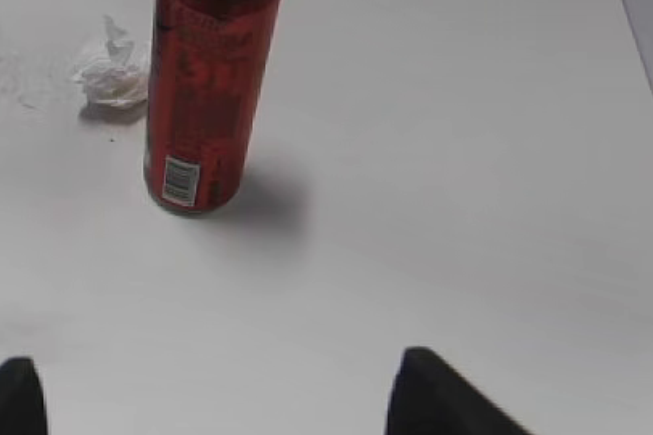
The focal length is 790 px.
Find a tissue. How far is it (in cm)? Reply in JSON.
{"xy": [110, 66], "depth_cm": 45.5}
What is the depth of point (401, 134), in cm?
50.5
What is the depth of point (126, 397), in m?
0.37
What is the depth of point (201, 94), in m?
0.37
